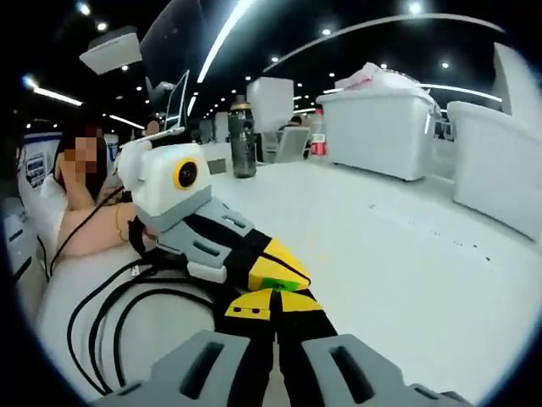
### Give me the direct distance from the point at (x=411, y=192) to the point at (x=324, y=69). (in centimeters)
approx 454.0 cm

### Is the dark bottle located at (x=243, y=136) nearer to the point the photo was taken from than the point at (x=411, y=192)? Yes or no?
no

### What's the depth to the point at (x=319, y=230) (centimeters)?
Its depth is about 22.1 cm.

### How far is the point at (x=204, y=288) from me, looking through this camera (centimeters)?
Roughly 13.5 cm.

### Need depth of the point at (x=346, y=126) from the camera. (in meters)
I'd say 0.532 m.

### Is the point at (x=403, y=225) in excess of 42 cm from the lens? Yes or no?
no

